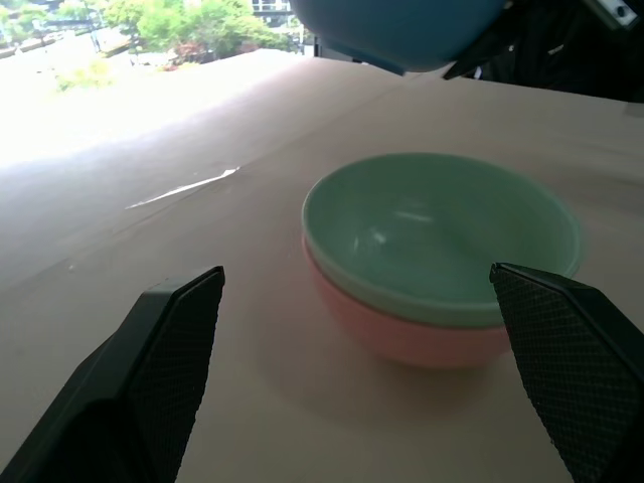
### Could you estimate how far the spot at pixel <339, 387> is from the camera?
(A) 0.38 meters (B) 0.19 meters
B

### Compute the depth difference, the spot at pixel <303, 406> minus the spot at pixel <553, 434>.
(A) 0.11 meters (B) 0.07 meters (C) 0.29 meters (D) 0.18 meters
A

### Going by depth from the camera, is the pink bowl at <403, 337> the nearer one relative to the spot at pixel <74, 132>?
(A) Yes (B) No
A

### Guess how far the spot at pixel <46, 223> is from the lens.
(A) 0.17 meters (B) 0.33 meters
B

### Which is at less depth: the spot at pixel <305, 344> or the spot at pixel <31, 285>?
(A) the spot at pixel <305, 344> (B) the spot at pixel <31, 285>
A

